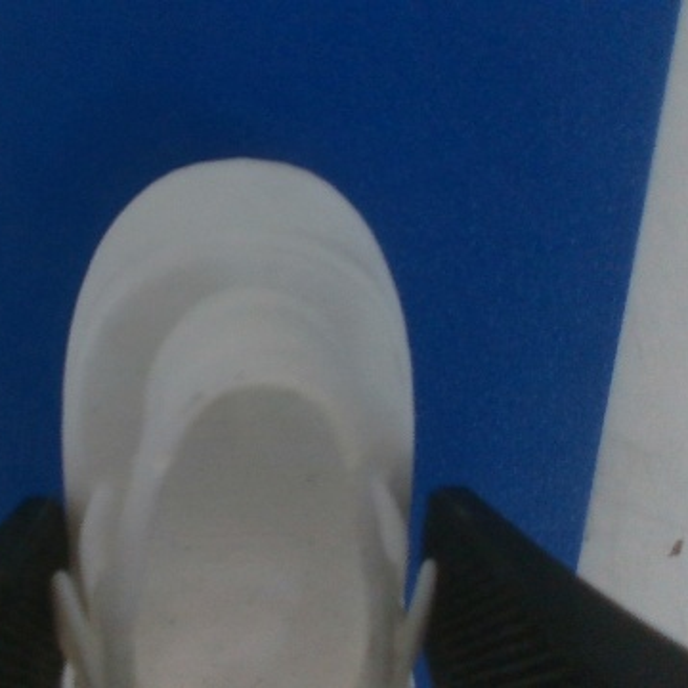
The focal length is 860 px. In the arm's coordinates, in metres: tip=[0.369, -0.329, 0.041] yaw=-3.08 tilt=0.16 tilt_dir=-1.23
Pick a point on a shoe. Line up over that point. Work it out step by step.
Shoe: at (245, 383)
Where the gripper would land: (252, 556)
Gap right in the image ~ 0.000 m
Gap up in the image ~ 0.027 m
Image right, in the arm's axes = (cos(yaw), sin(yaw)) = (cos(-3.08), sin(-3.08)) = (-0.998, -0.062)
Image up, in the arm's axes = (-sin(yaw), cos(yaw)) = (0.062, -0.998)
Move = gap right * image right + gap up * image up = 0.000 * (-0.998, -0.062) + 0.027 * (0.062, -0.998) = (0.002, -0.027) m
Goal = tip + move = (0.369, -0.329) + (0.002, -0.027) = (0.371, -0.356) m
Distance to move = sqrt(0.002**2 + (-0.027)**2) = 0.027 m
Already lined up (within 0.02 m)? 0.027 >= 0.02, so no
